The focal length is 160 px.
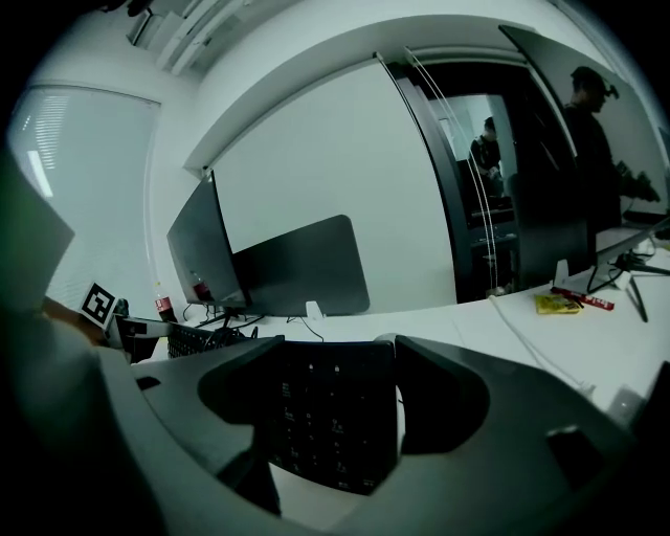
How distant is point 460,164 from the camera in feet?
1.55

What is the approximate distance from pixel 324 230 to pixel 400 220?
0.28 metres

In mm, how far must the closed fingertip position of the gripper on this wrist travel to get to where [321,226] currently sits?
298

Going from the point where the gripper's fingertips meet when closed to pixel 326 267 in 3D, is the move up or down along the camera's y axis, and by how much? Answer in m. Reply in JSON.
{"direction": "up", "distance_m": 0.043}

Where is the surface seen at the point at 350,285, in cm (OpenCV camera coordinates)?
(3.3, 5.2, 37.5)

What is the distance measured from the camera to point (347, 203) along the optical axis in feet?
1.81

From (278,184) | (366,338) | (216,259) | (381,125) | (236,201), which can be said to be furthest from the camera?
(236,201)

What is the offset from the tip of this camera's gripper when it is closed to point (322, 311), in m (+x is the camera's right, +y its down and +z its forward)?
(-0.030, 0.079, 0.317)

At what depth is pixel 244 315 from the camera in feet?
1.96

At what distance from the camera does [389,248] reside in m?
0.53

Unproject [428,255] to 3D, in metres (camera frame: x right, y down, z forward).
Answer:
(0.307, -0.024, 0.486)

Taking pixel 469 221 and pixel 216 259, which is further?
pixel 469 221

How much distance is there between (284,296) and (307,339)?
0.564 ft

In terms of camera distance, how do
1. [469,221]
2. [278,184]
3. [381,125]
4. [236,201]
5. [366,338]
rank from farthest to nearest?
[236,201] > [278,184] > [469,221] > [381,125] > [366,338]

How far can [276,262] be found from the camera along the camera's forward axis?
443 mm

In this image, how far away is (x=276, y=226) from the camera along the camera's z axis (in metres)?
0.69

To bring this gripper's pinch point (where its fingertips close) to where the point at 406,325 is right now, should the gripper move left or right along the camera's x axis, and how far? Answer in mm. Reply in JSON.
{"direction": "right", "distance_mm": 152}

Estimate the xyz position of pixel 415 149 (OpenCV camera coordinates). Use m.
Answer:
(0.265, -0.385, 0.436)

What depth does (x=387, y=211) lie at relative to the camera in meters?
0.51

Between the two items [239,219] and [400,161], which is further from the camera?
[239,219]

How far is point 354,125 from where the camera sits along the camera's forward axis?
1.595ft

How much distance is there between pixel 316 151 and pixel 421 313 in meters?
0.67

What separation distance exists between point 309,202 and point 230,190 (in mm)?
571

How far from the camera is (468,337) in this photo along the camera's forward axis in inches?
7.96

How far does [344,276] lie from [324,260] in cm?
6.5

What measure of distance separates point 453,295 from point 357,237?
15.84 inches

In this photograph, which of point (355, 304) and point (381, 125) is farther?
point (381, 125)
